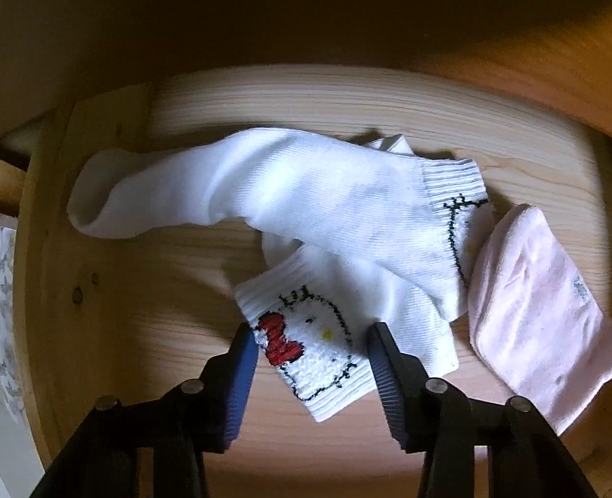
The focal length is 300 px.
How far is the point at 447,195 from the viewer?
0.107m

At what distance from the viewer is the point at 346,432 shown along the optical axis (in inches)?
4.63

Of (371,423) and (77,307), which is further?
(371,423)

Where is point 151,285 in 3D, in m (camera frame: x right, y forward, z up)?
(-0.073, 0.126, -0.017)

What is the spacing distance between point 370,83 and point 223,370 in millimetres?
143

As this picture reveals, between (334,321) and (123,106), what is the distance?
143mm

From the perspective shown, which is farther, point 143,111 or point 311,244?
point 143,111

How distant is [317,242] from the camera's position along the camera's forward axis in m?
0.107

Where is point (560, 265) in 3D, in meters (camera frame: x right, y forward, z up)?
(0.126, 0.107, -0.007)

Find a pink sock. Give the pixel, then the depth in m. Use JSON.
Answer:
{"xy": [539, 309], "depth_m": 0.108}

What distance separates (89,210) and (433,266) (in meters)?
0.134

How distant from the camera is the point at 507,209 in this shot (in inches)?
4.99

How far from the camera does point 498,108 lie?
13.1 centimetres

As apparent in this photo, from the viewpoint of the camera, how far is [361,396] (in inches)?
4.68

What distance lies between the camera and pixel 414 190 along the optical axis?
4.20 inches

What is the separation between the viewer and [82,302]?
100mm

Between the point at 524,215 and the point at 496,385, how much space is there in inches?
3.27
